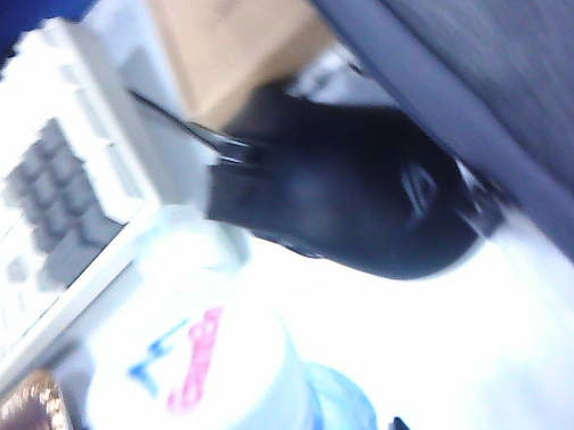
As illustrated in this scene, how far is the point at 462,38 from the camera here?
9.0cm

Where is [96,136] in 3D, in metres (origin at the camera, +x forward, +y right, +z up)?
(0.262, -0.095, 0.039)

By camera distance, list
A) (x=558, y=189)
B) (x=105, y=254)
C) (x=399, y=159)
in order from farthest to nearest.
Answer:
(x=105, y=254) → (x=399, y=159) → (x=558, y=189)

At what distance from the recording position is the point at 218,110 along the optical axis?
0.797 ft

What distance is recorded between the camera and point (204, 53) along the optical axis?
0.25 metres

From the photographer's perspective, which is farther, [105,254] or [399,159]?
[105,254]

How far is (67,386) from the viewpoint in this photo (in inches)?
12.60

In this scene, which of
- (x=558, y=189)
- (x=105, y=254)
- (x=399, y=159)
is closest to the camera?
(x=558, y=189)

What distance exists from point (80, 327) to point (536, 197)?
11.79 inches

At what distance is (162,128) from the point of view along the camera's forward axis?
0.30 m

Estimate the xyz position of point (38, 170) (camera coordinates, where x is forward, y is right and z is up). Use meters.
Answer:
(0.288, -0.136, 0.024)

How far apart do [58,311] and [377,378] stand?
0.593ft

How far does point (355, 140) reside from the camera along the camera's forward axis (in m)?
0.19

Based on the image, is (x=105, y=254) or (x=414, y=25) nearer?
(x=414, y=25)

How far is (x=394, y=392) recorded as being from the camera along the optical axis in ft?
0.65

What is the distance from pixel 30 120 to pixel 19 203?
1.86 inches

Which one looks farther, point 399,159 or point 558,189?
point 399,159

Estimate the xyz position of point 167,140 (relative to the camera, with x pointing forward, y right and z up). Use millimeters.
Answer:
(298, -68, 42)

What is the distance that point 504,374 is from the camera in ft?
0.58

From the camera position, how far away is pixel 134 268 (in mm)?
302

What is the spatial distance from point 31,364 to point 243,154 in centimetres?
20.7

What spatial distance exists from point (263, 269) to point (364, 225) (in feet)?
0.25

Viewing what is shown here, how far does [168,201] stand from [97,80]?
0.08 m
